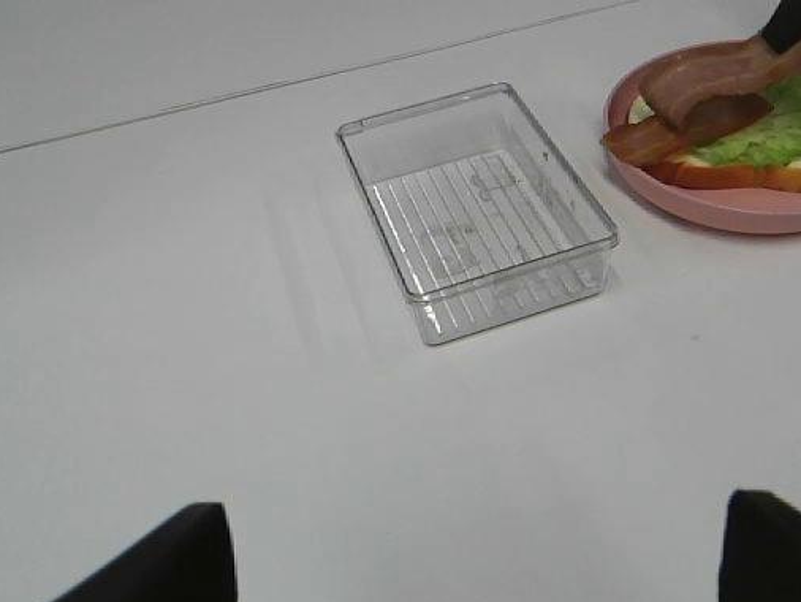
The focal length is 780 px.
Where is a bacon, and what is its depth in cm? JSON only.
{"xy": [641, 143], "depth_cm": 53.6}
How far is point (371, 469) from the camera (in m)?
0.419
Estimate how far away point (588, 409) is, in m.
0.437
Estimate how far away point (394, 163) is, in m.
0.586
